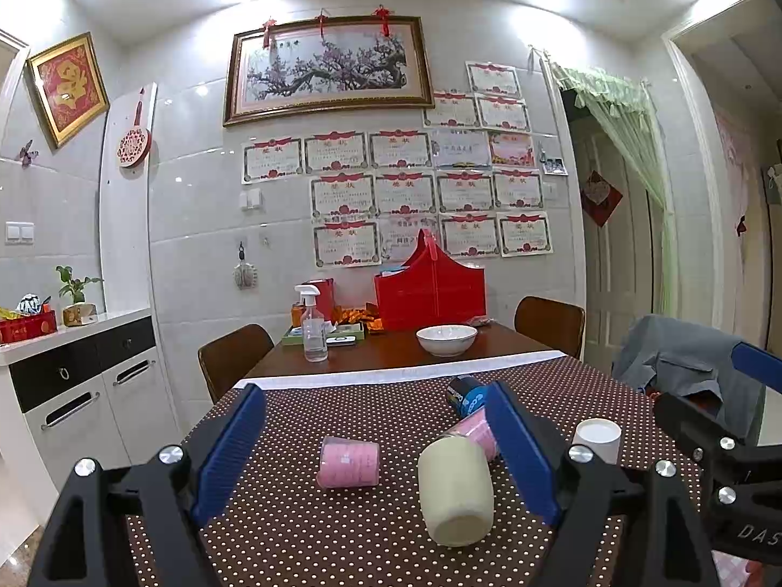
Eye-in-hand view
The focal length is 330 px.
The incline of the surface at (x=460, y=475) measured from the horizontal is 10 deg.
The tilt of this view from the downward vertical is 83 deg.
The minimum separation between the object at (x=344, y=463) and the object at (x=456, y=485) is 2.2 inches.
